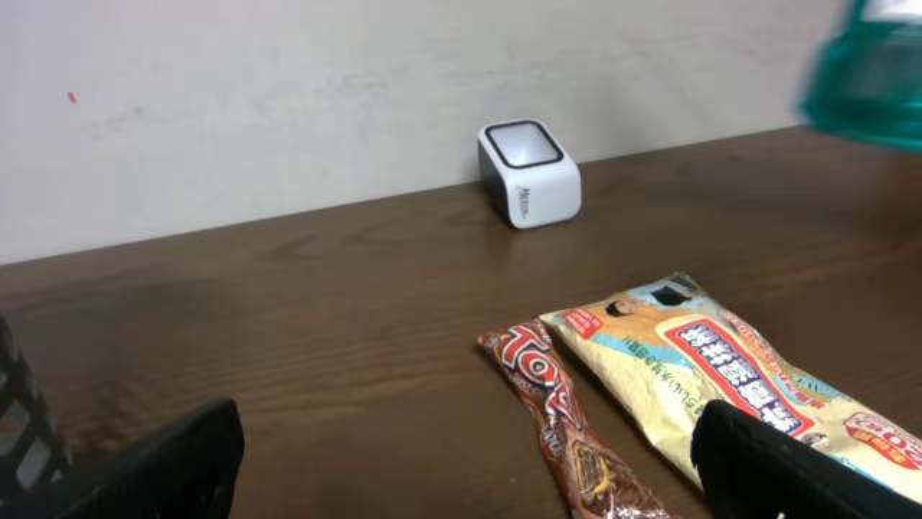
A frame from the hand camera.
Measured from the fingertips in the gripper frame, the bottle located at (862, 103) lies 15.9 centimetres to the right, 4.7 centimetres up and 12.3 centimetres forward.
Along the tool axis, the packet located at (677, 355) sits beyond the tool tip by 15.8 centimetres.
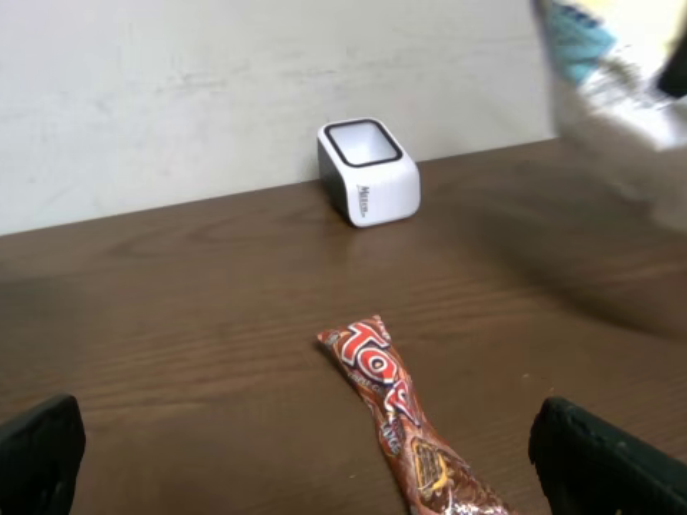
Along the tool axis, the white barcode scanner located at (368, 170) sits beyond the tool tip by 41.6 centimetres.
